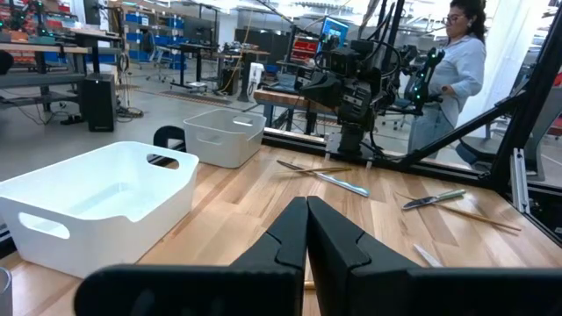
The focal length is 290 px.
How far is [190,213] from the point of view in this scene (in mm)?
427

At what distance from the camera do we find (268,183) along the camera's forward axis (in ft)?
1.849

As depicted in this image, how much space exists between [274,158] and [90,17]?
4285mm

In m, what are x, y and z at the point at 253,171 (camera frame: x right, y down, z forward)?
(-0.063, 0.024, 0.611)

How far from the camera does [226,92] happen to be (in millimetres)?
5240

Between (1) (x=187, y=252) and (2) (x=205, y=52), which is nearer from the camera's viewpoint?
(1) (x=187, y=252)

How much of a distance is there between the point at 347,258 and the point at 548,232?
0.675 meters

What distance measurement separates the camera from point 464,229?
493 millimetres

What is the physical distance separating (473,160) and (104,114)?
3.805m

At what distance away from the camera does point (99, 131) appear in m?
3.212

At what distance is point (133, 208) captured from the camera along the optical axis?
415 mm

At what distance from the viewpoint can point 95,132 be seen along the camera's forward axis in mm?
3154

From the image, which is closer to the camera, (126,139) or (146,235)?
(146,235)

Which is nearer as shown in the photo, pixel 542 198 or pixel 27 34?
pixel 542 198

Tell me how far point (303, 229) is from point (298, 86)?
601mm

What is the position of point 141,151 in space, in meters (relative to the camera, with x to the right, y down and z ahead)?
(-0.223, -0.014, 0.448)

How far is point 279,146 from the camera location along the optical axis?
0.790m

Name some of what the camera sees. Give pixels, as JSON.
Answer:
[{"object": "person", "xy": [454, 75]}]
